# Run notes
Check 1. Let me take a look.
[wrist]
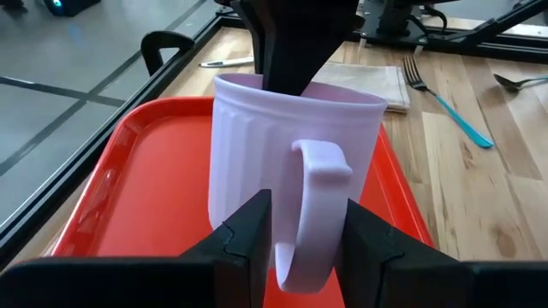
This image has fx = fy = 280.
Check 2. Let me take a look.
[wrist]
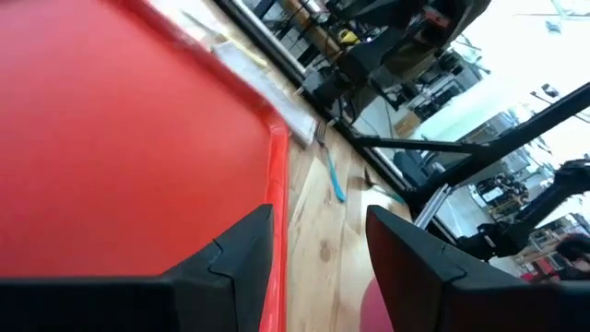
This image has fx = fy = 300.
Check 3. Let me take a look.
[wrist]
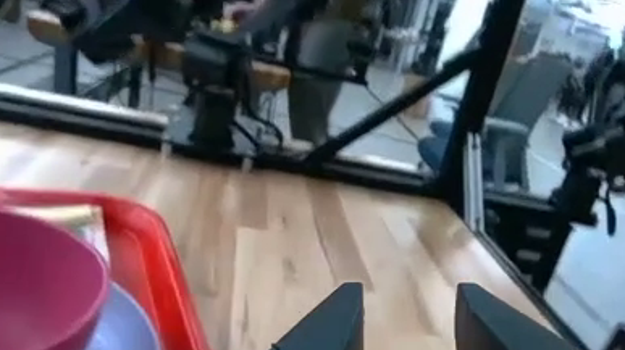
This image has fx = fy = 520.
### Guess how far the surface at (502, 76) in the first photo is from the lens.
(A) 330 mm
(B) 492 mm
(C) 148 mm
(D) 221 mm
B

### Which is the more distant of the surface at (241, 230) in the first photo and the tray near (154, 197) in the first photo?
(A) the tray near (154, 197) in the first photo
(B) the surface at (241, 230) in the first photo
A

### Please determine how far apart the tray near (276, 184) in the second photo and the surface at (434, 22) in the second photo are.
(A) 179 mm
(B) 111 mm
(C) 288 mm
C

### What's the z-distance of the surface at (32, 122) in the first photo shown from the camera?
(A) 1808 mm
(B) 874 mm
A

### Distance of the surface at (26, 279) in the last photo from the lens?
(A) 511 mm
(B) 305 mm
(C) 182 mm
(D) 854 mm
B

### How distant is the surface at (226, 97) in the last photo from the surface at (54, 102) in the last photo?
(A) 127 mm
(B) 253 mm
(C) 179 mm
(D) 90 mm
B

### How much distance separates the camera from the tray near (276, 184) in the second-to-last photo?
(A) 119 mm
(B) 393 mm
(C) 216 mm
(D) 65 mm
B

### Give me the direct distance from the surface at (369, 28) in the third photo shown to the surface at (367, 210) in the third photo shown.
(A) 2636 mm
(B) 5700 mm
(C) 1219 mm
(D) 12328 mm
C

